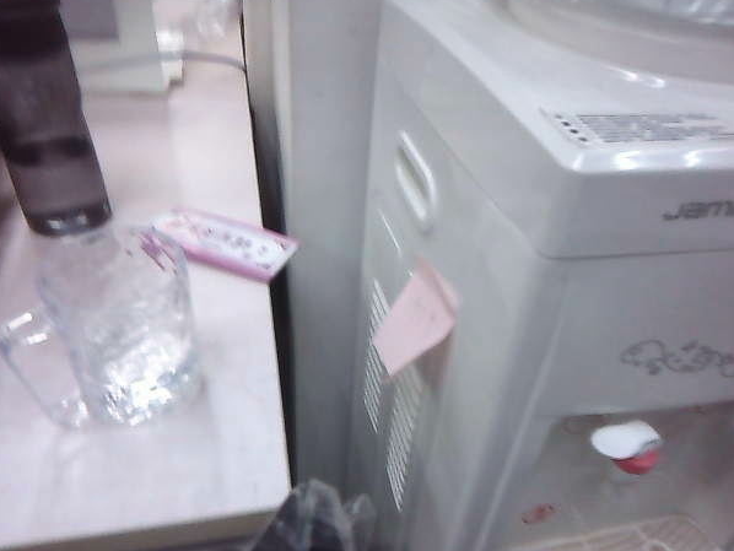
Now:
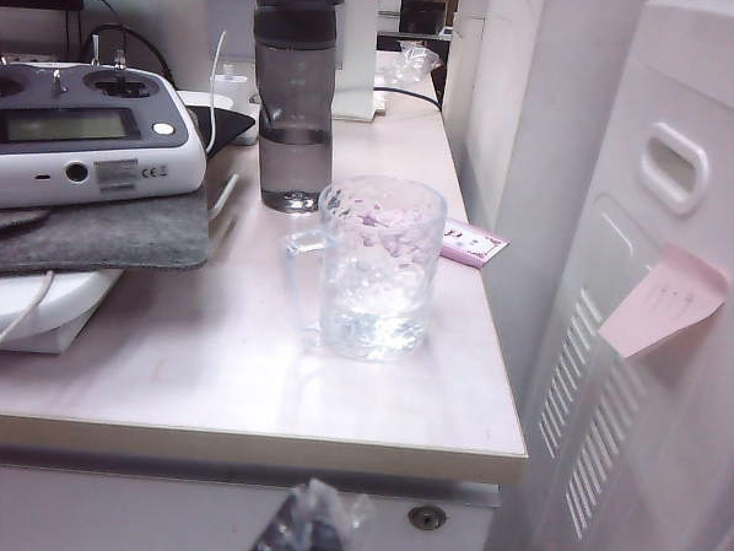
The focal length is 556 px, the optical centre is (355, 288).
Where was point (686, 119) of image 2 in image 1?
[419, 136]
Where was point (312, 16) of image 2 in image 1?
[27, 27]
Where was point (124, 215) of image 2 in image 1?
out of view
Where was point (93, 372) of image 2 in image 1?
out of view
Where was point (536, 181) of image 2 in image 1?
[323, 172]
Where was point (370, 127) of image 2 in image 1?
[164, 102]
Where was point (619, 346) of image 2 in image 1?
[386, 360]
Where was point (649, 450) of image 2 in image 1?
[429, 442]
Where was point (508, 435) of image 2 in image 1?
[275, 483]
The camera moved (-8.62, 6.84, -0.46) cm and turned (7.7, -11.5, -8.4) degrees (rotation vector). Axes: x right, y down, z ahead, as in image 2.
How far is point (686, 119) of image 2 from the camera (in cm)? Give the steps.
Match in image 1: (419, 136)
Lens distortion: small
Corrected for the turn = (419, 136) rotated by (-7.7, 11.5, 8.4) degrees = (550, 228)
Parallax in x = 550 - 686 = -136 px
Pixels from centre = 550 - 355 = 195 px
Depth = (focal length * move right - pixels from centre * move ahead) / parallax = (556 * (-8.62) - 195 * (-0.46)) / (-136) = (-4792.72 - (-89.7)) / (-136) = -4703.02 / (-136) = 34.6 cm
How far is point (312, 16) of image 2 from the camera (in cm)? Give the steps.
Match in image 1: (27, 27)
Lens distortion: small
Corrected for the turn = (27, 27) rotated by (-7.7, 11.5, 8.4) degrees = (205, 99)
Parallax in x = 205 - 312 = -107 px
Pixels from centre = 205 - 355 = -150 px
Depth = (focal length * move right - pixels from centre * move ahead) / parallax = (556 * (-8.62) - (-150) * (-0.46)) / (-107) = (-4792.72 - 69) / (-107) = -4861.72 / (-107) = 45.4 cm
